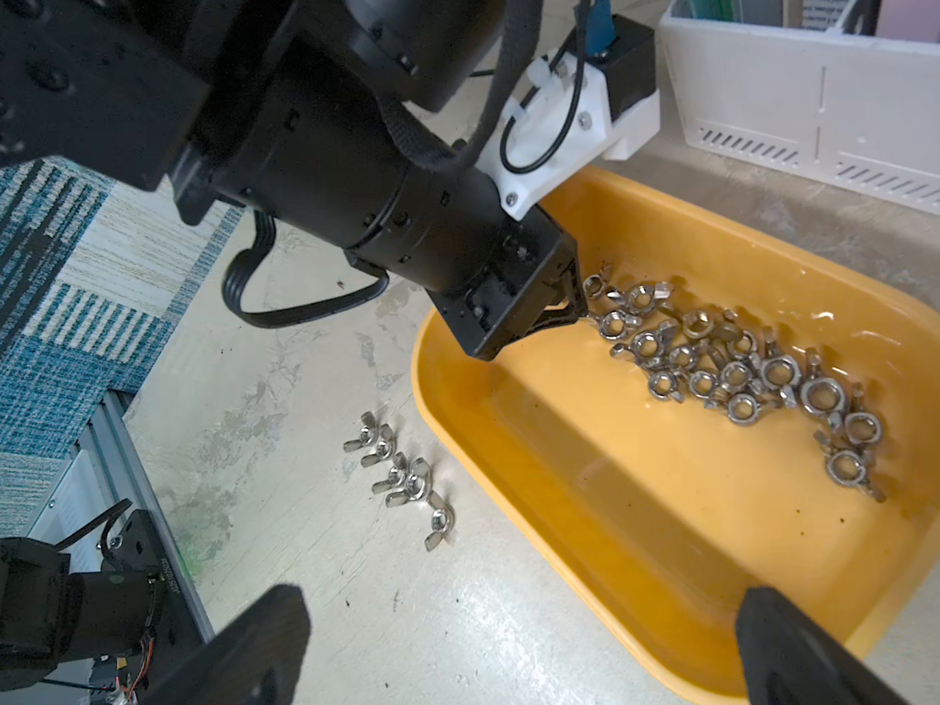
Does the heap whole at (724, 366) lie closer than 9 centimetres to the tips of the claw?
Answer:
no
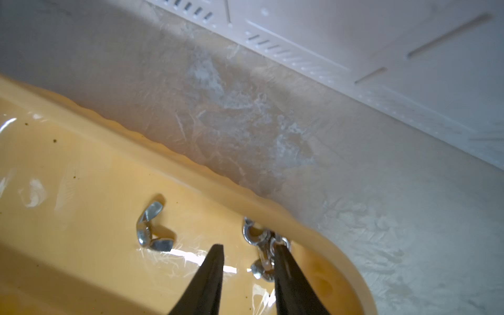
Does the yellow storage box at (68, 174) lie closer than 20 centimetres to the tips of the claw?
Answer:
yes
